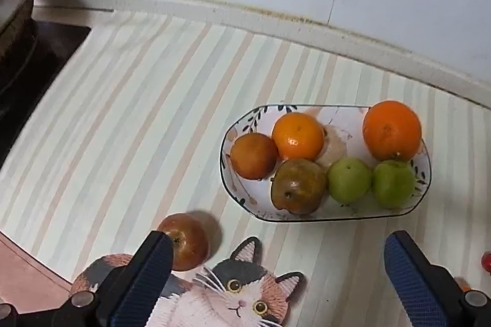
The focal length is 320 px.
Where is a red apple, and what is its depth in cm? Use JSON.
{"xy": [187, 240], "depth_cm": 30.2}
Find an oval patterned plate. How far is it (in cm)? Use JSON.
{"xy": [420, 189], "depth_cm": 38.2}
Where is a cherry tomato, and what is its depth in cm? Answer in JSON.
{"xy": [490, 261], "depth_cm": 34.6}
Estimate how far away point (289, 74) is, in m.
0.484
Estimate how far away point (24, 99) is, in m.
0.428
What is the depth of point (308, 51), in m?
0.510
